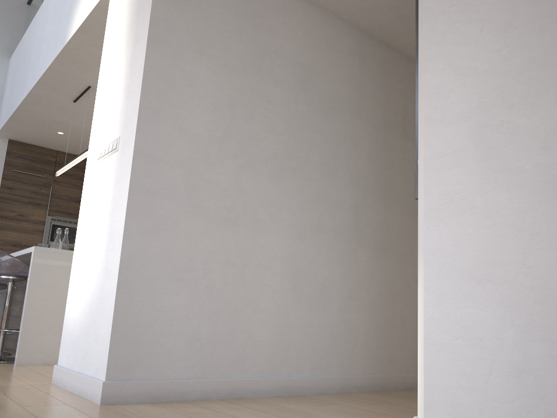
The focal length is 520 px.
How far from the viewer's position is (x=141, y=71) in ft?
8.68

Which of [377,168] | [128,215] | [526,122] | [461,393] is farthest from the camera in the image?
[377,168]

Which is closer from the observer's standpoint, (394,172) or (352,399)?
(352,399)

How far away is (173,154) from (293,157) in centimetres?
81

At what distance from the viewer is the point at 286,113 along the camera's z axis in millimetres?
3190

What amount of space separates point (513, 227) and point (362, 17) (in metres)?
2.29

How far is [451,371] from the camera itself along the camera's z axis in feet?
5.59

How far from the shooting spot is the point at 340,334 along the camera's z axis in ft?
10.5

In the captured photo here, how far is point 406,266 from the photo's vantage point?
3698 mm

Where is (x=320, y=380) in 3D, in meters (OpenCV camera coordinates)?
(0.25, 1.02, 3.04)

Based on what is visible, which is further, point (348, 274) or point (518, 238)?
point (348, 274)

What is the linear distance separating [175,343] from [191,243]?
0.50 m

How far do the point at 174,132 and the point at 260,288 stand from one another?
3.18 ft

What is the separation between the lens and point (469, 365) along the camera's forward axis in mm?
1703

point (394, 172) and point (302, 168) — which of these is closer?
point (302, 168)

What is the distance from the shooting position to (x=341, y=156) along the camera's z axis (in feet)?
11.3

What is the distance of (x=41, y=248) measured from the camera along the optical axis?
3867 mm

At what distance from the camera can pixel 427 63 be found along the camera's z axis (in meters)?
1.96

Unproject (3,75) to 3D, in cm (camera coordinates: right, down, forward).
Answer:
(-355, -172, 672)

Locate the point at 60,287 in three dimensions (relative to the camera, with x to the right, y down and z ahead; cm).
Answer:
(-164, 59, 391)

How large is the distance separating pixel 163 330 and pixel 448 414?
1.39m

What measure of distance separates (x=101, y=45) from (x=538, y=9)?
3.34 metres

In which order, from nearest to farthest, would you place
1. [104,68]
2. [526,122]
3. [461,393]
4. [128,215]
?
[461,393]
[526,122]
[128,215]
[104,68]
